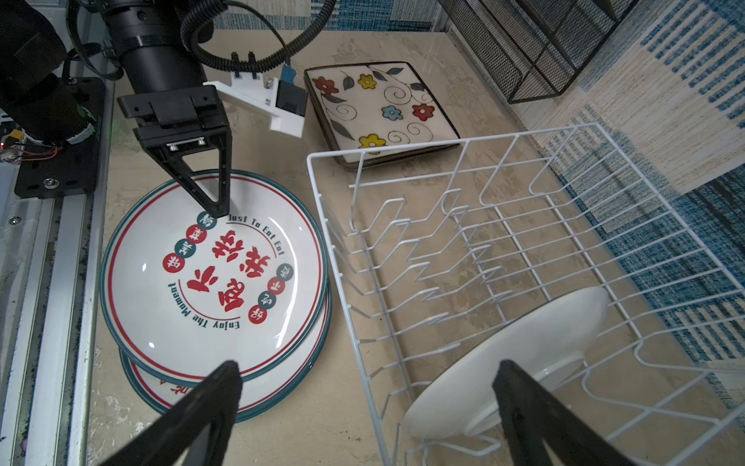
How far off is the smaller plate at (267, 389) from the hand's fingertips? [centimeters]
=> 20.2 centimeters.
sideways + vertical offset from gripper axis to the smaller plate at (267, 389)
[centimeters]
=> Left 9.3 centimeters, down 15.0 centimeters.
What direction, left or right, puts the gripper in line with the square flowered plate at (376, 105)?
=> Right.
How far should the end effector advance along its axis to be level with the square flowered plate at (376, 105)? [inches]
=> 17.0 inches.
